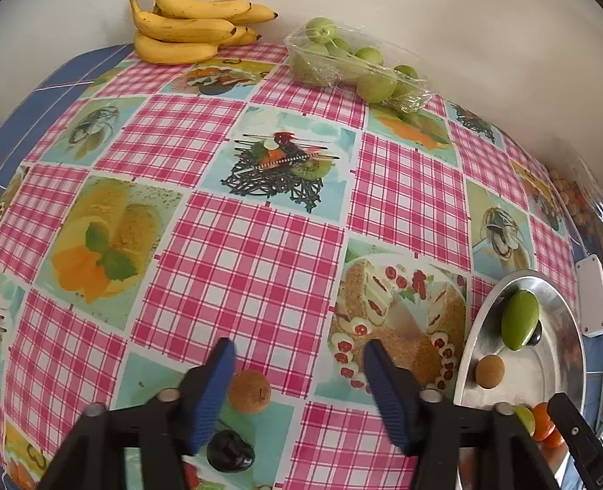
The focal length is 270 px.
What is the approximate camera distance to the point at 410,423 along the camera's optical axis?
62mm

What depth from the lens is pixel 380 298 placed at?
7.10 inches

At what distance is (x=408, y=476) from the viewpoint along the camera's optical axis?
122mm

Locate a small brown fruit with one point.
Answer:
(249,391)

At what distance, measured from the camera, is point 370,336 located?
0.167 meters

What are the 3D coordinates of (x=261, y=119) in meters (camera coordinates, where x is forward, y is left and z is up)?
(0.243, 0.038, 0.125)

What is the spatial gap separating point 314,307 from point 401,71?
0.329m

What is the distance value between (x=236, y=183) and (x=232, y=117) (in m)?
0.089

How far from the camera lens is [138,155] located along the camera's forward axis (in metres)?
0.208

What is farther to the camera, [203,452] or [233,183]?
[233,183]

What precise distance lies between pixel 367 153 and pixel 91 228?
25.5cm

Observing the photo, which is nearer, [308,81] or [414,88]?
[414,88]

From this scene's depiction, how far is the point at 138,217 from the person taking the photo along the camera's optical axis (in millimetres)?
180

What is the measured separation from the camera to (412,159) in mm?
250

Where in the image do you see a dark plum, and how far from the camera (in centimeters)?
[230, 450], 10.7 centimeters

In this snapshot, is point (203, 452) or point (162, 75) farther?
point (162, 75)

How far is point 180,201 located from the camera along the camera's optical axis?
191 millimetres

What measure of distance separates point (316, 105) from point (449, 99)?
0.258 meters

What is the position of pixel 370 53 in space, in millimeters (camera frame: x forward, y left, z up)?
(292, -95, 268)

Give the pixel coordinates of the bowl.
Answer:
[473, 349]
